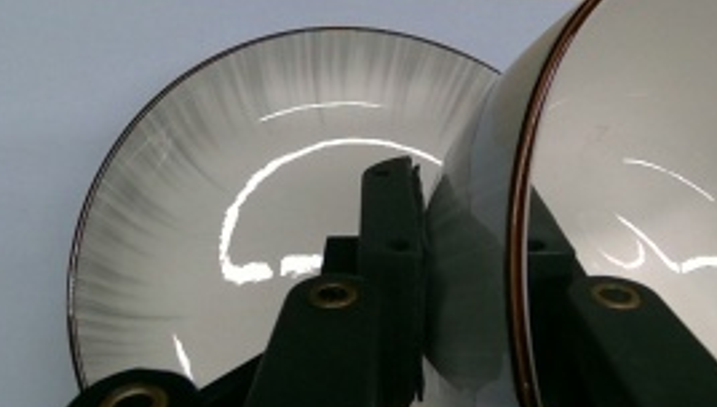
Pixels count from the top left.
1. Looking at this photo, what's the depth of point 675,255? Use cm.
I'd estimate 16.2 cm.
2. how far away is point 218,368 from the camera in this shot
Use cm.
Roughly 17.1 cm from the viewpoint.
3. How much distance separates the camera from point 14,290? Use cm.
It's about 17.5 cm away.
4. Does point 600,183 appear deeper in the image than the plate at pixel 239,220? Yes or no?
no
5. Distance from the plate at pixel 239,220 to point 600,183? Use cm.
Straight line: 11.3 cm.
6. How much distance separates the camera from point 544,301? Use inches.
About 3.0 in from the camera.
